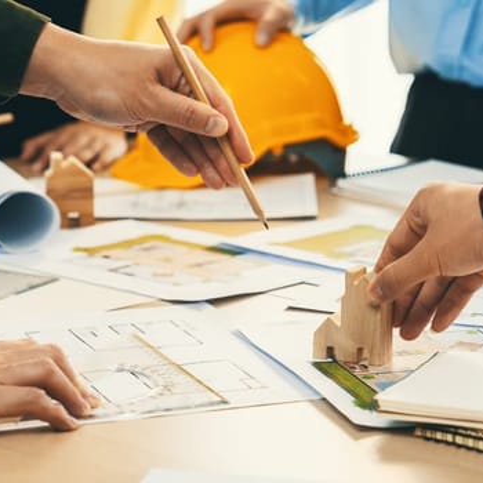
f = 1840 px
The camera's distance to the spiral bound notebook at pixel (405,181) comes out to 2.10m.
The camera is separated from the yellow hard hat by 2.15m.
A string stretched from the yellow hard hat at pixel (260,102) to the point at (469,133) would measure 0.31m.
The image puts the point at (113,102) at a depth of 1.60m.
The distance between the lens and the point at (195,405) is 1.39m.
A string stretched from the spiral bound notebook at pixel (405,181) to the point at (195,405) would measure 0.77m.
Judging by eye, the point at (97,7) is 2.42m from the camera.
